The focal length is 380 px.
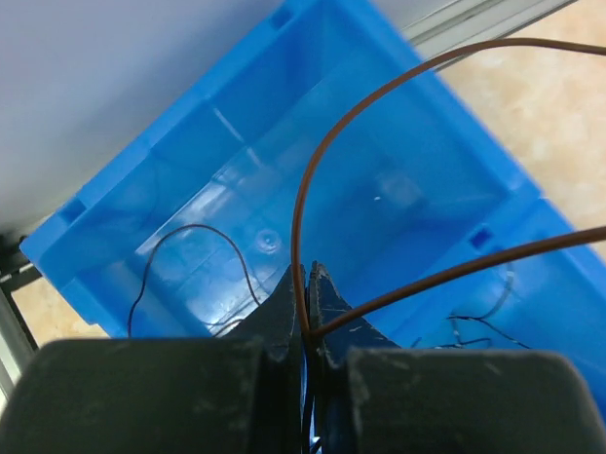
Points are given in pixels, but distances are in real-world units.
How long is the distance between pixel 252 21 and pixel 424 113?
10.6 centimetres

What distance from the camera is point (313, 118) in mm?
284

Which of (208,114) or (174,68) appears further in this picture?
(174,68)

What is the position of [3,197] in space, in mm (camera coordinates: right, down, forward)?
(-208, -21, 263)

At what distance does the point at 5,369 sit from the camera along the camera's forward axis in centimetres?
29.3

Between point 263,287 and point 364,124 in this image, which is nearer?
point 364,124

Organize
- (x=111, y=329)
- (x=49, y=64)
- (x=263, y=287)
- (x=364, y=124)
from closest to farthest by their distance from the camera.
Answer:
(x=49, y=64)
(x=111, y=329)
(x=364, y=124)
(x=263, y=287)

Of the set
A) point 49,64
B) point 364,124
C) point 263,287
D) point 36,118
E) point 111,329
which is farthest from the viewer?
point 263,287

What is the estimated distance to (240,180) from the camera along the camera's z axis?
0.287 metres

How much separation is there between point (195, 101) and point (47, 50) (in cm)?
6.1

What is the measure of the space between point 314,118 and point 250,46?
0.110 m

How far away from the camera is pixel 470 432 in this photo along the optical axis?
2.9cm

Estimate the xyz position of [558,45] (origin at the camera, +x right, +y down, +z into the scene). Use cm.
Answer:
(19.7, -14.0, 28.7)

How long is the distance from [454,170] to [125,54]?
0.175 metres

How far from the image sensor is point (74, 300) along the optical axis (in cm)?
23.7

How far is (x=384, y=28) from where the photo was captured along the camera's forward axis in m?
0.176

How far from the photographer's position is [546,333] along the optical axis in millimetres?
266

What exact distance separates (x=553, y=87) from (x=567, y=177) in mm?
71

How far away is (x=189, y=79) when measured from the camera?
233mm

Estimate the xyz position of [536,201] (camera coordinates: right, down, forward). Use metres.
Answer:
(0.110, -0.012, 0.176)

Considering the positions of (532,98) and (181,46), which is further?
(532,98)

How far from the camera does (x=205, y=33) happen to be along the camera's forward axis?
19.7 cm

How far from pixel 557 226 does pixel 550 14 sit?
0.209 m
